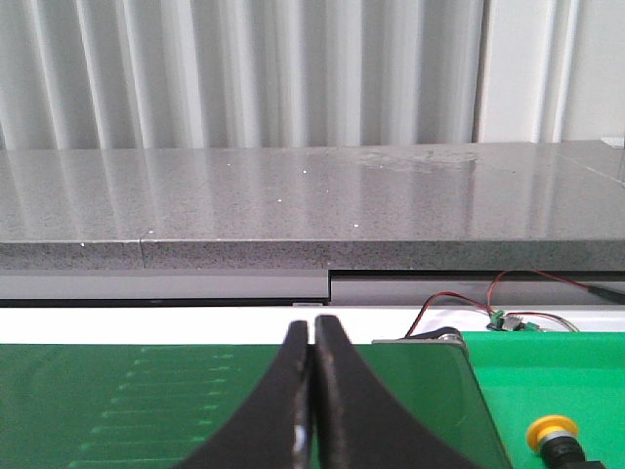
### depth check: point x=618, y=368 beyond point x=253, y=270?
Nope.

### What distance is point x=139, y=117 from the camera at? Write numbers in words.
One hundred five centimetres.

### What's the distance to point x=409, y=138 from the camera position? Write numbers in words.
One hundred two centimetres.

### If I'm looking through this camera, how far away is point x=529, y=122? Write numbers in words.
One hundred three centimetres.

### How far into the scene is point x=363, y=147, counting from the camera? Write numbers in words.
One hundred four centimetres.

